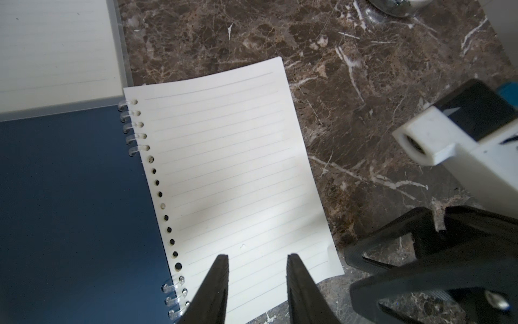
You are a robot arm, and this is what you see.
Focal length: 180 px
Given the gripper's current pointing direction, how far ahead of the fingertips is the page at 232,187, in cm?

Around 8.0 centimetres.

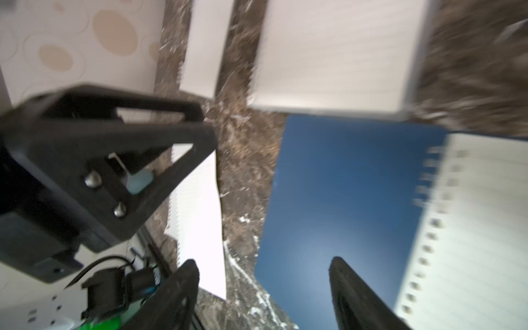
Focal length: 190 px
Given the gripper's current pointing direction, how far ahead of the fingertips is the blue cover at 341,210, in cm?

Around 8.2 centimetres.

